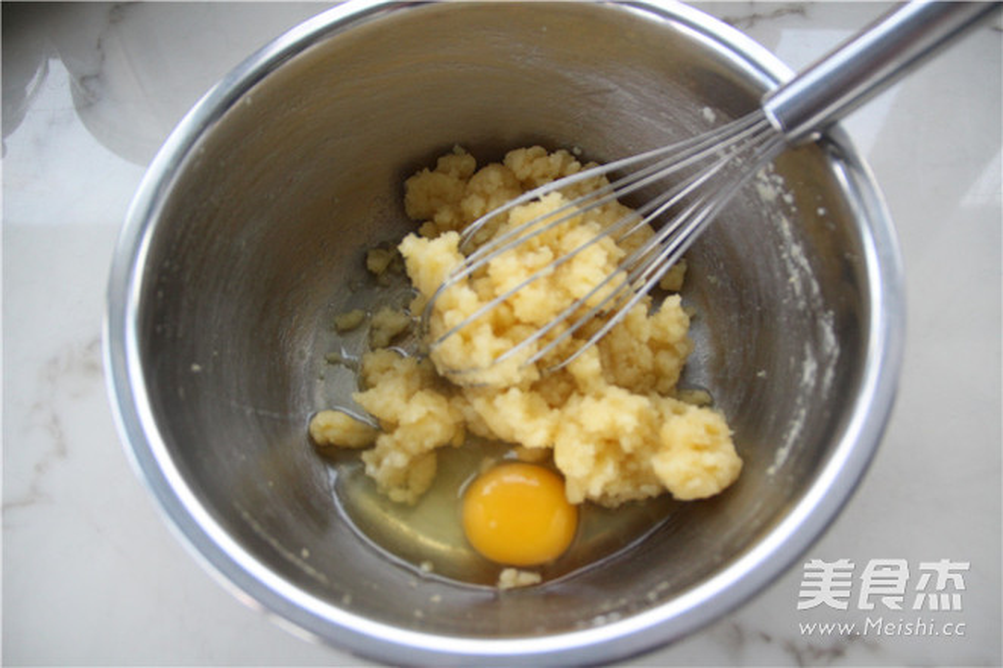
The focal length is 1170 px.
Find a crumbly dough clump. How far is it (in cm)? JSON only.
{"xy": [531, 403], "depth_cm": 34.8}
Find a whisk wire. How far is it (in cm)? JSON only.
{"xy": [622, 228], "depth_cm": 37.9}
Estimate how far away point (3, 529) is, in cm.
38.3
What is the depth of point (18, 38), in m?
0.42
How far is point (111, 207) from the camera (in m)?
0.41
